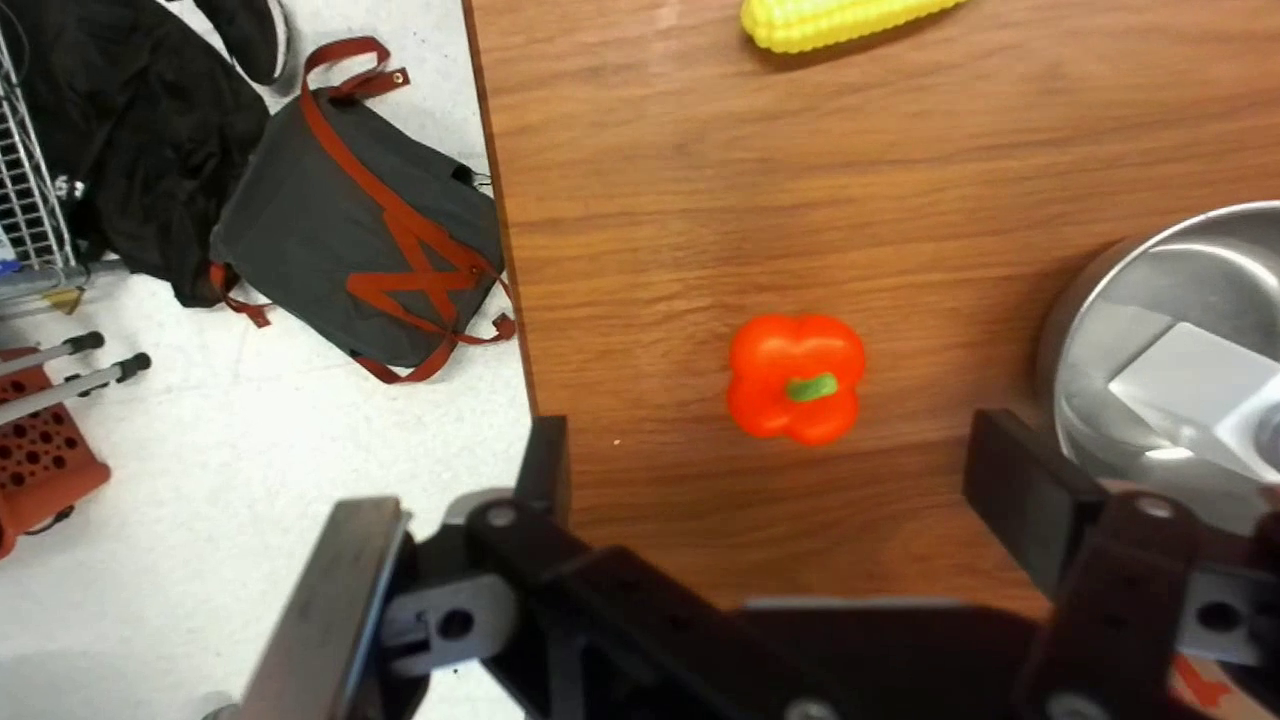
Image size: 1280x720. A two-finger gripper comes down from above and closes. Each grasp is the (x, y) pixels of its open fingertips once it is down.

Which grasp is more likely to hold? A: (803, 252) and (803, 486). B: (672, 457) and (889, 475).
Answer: A

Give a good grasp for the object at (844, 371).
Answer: [[699, 371], [884, 376]]

